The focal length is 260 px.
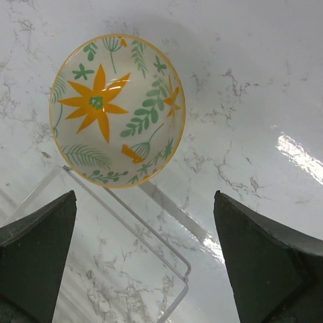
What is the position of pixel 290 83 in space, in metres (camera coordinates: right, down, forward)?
(0.104, -0.063, 0.216)

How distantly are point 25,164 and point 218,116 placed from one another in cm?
23.4

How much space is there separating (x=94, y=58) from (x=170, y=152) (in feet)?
0.334

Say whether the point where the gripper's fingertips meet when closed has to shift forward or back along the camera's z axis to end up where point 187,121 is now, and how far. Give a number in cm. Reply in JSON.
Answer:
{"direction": "forward", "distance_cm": 9.7}

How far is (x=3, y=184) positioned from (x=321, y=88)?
0.361 metres

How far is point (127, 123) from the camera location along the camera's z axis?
0.827ft

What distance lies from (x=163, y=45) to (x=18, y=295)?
22.4cm

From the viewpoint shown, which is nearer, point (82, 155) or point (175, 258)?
point (82, 155)

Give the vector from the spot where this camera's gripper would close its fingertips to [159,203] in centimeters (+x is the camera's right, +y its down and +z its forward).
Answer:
(0.7, 2.2, 11.8)

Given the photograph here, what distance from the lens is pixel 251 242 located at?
0.097 metres

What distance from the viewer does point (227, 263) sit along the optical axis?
12.5 cm

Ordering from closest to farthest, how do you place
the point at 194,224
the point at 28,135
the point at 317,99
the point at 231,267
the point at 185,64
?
the point at 231,267, the point at 317,99, the point at 185,64, the point at 194,224, the point at 28,135

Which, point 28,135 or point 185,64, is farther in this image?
point 28,135

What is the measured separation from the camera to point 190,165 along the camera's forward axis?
0.823ft

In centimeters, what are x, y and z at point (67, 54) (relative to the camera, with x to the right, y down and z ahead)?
(-9.9, -11.4, 27.2)

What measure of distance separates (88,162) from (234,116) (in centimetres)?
13.5

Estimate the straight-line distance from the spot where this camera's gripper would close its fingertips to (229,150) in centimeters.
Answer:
11.8

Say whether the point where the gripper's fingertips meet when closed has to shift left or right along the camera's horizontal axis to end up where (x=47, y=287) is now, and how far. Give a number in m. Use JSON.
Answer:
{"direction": "left", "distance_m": 0.036}

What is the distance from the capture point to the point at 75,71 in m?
0.219

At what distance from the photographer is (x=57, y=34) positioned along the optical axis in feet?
0.894

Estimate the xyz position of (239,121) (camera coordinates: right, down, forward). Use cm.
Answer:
(6.7, -3.5, 23.2)

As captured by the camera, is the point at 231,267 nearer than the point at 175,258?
Yes

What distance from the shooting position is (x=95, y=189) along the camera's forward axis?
0.287 metres

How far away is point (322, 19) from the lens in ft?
0.666

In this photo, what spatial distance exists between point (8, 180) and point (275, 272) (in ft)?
1.101

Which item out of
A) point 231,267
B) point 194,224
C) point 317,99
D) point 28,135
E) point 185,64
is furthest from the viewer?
point 28,135

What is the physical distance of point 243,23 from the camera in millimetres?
219
